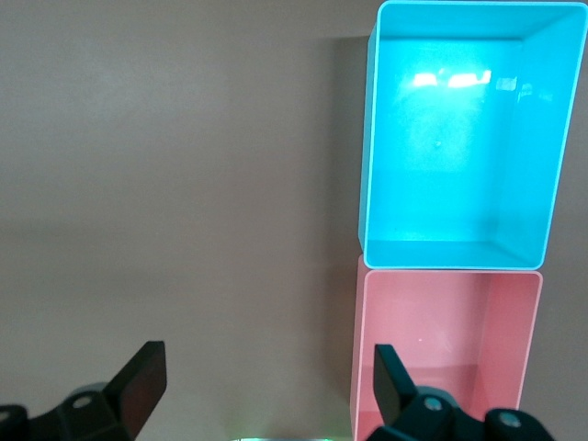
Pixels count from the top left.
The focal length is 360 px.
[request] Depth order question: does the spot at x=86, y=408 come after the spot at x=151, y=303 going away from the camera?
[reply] no
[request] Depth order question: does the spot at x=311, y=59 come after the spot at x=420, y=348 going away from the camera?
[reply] no
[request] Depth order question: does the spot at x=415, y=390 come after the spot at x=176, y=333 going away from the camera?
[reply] no
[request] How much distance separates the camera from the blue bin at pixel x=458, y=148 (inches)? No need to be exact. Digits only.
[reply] 21
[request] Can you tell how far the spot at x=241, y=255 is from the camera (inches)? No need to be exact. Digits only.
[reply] 22
